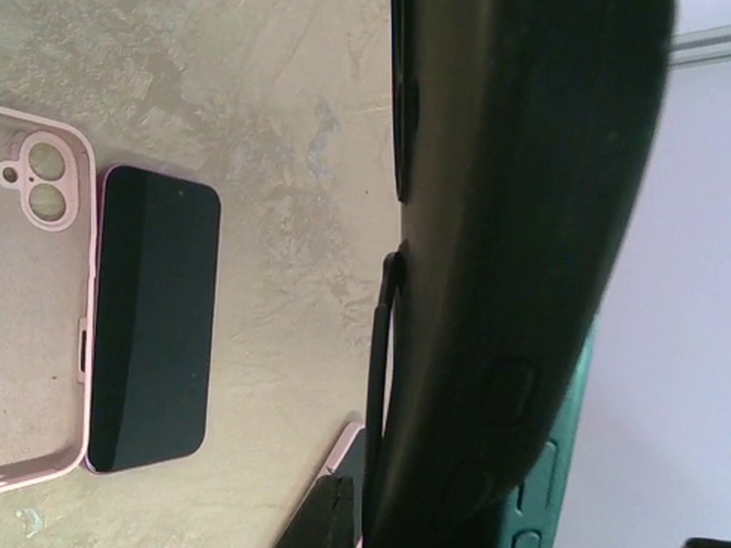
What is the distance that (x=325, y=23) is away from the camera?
42.3 centimetres

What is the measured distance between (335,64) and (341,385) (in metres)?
0.238

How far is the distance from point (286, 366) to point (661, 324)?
510 mm

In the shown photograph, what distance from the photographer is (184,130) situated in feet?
1.040

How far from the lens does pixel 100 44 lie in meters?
0.276

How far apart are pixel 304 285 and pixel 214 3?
180mm

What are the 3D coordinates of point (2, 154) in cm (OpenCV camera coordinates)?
(-14.5, -4.8, 23.5)

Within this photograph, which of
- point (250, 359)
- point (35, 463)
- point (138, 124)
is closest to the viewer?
point (35, 463)

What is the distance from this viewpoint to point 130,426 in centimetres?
27.9

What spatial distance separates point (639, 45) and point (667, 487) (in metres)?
0.763

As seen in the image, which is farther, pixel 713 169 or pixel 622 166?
pixel 713 169

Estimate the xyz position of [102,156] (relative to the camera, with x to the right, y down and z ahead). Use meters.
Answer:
(-0.124, -0.055, 0.276)

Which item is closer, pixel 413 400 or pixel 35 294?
pixel 413 400

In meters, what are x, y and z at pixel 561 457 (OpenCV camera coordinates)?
(0.022, 0.021, 0.064)

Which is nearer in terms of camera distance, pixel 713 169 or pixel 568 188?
pixel 568 188

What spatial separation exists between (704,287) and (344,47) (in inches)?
20.00

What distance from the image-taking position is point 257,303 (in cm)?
36.5

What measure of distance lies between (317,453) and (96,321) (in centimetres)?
20.5

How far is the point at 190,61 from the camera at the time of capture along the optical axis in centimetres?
32.1

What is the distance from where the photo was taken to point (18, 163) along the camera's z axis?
24.0 cm

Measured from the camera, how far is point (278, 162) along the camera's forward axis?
1.250ft

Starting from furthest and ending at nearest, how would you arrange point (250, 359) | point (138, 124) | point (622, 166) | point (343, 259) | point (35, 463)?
point (343, 259) > point (250, 359) > point (138, 124) > point (35, 463) > point (622, 166)

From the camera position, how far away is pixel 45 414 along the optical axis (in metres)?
0.248
